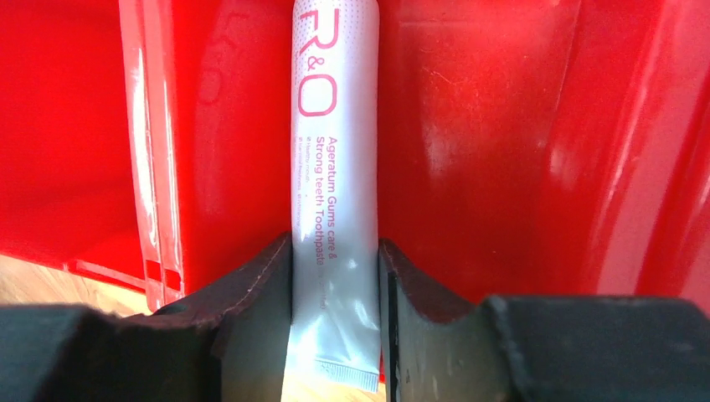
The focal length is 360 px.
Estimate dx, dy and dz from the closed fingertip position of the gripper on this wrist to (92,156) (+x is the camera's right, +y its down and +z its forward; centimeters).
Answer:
(-13.3, -4.1, 4.1)

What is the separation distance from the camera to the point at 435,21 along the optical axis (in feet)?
0.44

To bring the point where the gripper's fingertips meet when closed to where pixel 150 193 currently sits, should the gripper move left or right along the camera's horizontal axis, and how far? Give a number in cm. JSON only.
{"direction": "left", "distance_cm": 5.2}

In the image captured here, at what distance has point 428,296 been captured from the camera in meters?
0.08

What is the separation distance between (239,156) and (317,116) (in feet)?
0.09

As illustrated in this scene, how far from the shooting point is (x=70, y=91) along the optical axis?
176mm

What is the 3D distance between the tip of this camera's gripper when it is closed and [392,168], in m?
0.04

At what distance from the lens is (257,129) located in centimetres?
11.9

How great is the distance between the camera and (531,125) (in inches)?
5.15

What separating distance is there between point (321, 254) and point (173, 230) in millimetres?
46

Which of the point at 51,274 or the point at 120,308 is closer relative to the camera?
the point at 120,308

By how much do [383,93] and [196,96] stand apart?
7.7cm

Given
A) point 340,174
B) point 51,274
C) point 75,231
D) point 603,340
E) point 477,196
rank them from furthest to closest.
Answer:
point 51,274
point 75,231
point 477,196
point 340,174
point 603,340

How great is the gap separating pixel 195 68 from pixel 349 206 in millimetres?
61

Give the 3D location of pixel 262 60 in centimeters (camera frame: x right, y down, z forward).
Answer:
(-2.9, -4.5, 11.6)

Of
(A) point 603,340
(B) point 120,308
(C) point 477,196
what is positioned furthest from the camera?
(B) point 120,308

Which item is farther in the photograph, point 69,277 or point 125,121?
point 69,277

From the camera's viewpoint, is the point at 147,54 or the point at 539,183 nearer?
the point at 147,54

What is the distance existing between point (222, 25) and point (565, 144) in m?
0.12

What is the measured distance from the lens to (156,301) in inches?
4.49

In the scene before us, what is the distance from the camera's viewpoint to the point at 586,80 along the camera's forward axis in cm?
11.3

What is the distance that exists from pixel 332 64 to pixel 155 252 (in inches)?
3.14

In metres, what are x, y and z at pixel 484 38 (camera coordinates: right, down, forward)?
(0.049, -0.059, 0.130)

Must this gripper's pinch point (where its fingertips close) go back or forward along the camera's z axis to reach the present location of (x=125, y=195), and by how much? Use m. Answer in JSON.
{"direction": "forward", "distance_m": 0.063}

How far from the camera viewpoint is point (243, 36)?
0.11 m

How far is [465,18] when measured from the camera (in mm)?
131

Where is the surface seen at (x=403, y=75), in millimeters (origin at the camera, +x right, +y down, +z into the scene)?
(21, -49, 144)
